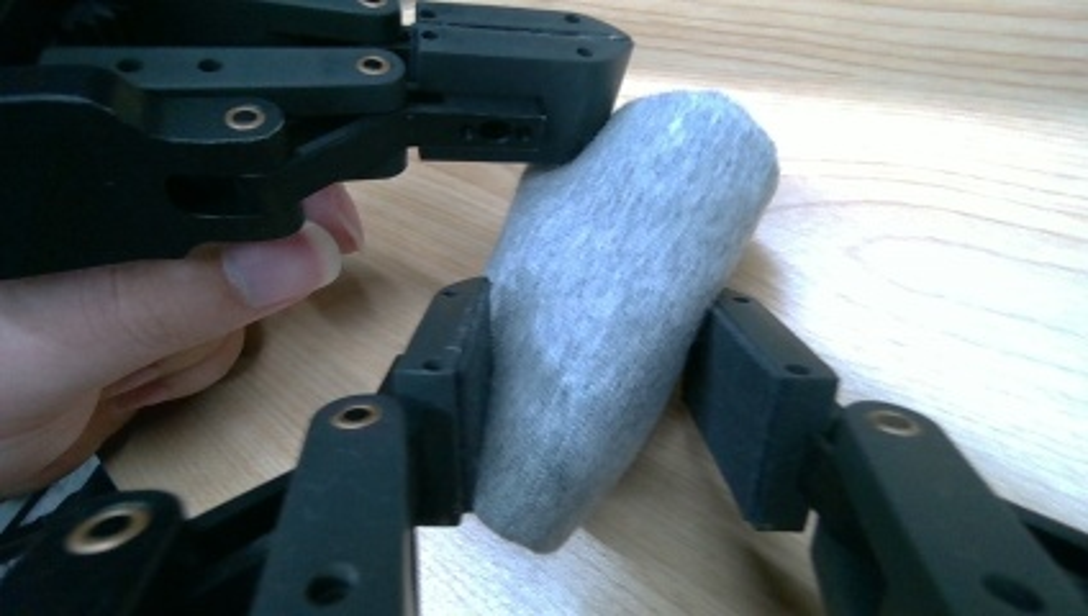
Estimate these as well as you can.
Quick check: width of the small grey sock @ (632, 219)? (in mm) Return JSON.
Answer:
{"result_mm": 35}
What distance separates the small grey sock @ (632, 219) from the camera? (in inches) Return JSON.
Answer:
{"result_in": 3.2}
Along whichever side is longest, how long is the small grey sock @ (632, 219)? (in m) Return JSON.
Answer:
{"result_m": 0.071}
